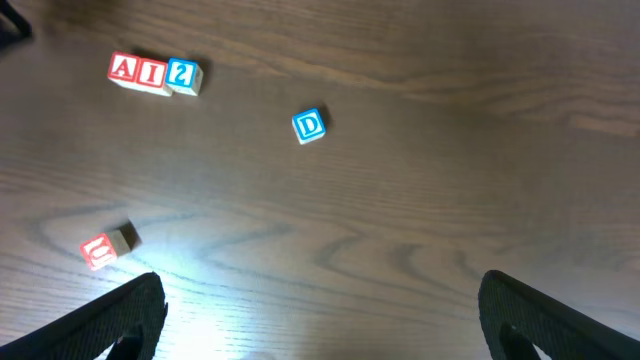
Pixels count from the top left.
Q1. distance camera the spot at pixel 311,248
(in cm) Leave out the unit.
A1. 38.8

Q2. i need the depth for the spot at pixel 332,60
(in cm) Leave out the unit.
A2. 40.0

Q3. For this image, determine the depth of the spot at pixel 218,25. (in cm) Leave out the unit.
A3. 39.0

Q4. From this vantage point, how far off is the spot at pixel 638,194 (cm)? Leave out the unit.
A4. 42.9

Q5. i need the depth for the spot at pixel 274,103
(in cm) Leave out the unit.
A5. 39.2

Q6. is the camera less than 20 centimetres away from the spot at pixel 100,36
Return a boolean.
A6. false

Q7. Find the real distance, not the image one, between the spot at pixel 218,25 and the spot at pixel 100,36. (in cm) Leave out the unit.
A7. 13.7

Q8. Say how far the spot at pixel 638,194 is from the spot at pixel 311,248. (in cm) Leave out the unit.
A8. 44.1

